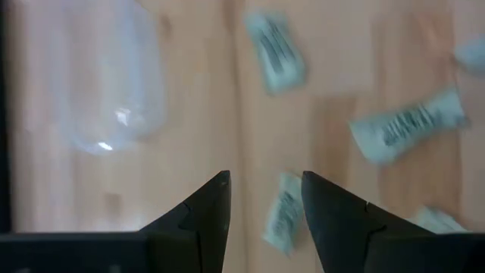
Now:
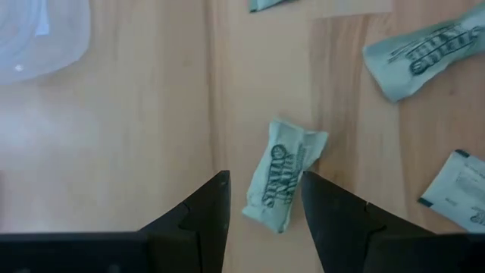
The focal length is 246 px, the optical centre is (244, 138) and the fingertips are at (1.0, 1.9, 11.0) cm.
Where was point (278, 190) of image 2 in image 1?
[284, 223]
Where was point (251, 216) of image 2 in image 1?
[266, 240]
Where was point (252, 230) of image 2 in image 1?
[268, 250]
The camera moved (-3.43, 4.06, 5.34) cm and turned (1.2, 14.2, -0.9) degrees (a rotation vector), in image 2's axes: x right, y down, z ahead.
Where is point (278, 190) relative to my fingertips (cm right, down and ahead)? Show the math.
Same point in image 1: (284, 223)
Lens distortion: small
Corrected for the turn = (284, 223) rotated by (-1.2, -14.2, 0.9) degrees = (221, 228)
Shift in x = 221 - 278 = -57 px
Pixels from centre = 221 - 244 = -23 px
Depth = (focal length · move right - pixels from centre · move ahead) / shift = (246 · (-3.43) - (-23) · 5.34) / (-57) = (-843.78 - (-122.82)) / (-57) = -720.96 / (-57) = 12.6 cm
Right of the camera = (x - centre x) · depth / focal length = (278 - 244) · 12.6 / 246 = 1.7 cm
Down from the camera = (y - centre y) · depth / focal length = (190 - 138) · 12.6 / 246 = 2.7 cm
Offset = (right, down, depth) - fingertips = (1.7, 2.7, 12.6) - (1.0, 1.9, 11.0) = (0.7, 0.8, 1.6) cm
Between the fingers? maybe
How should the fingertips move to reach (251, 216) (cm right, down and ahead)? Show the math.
Same point in image 1: (266, 240)
Lens distortion: small
Corrected for the turn = (266, 240) rotated by (-1.2, -14.2, 0.9) degrees = (203, 247)
Shift in x = 203 - 251 = -48 px
Pixels from centre = 203 - 244 = -41 px
Depth = (focal length · move right - pixels from centre · move ahead) / shift = (246 · (-3.43) - (-41) · 5.34) / (-48) = (-843.78 - (-218.94)) / (-48) = -624.84 / (-48) = 13.0 cm
Right of the camera = (x - centre x) · depth / focal length = (251 - 244) · 13.0 / 246 = 0.4 cm
Down from the camera = (y - centre y) · depth / focal length = (216 - 138) · 13.0 / 246 = 4.1 cm
Offset = (right, down, depth) - fingertips = (0.4, 4.1, 13.0) - (1.0, 1.9, 11.0) = (-0.6, 2.2, 2.0) cm
Between the fingers? no
